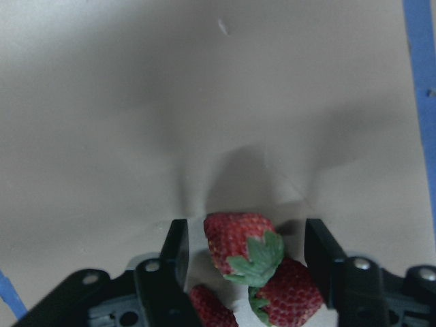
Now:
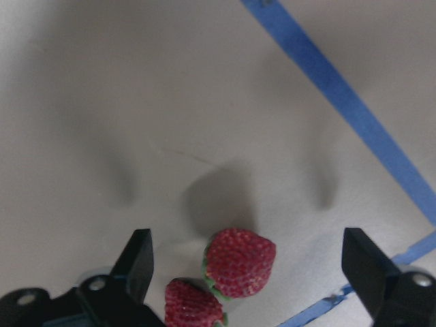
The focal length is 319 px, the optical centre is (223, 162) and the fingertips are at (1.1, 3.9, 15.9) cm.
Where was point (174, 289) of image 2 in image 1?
[199, 294]
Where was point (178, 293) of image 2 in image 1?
[201, 298]
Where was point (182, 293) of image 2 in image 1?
[205, 300]
